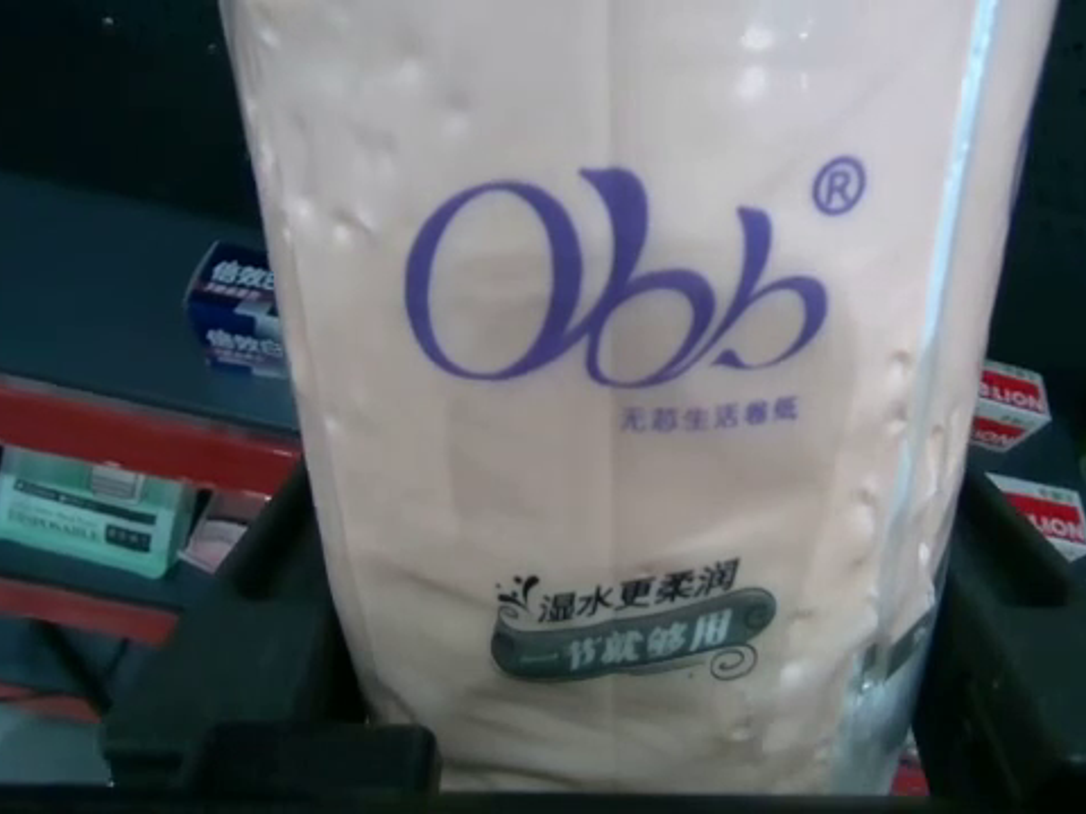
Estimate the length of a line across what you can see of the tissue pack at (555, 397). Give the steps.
Actual size ≈ 6.5 cm
Endpoints: (295, 397), (974, 397)
Size in the image = 974 - 295 = 679 px
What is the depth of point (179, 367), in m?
0.408
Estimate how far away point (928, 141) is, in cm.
5.7
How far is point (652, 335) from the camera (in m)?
0.060
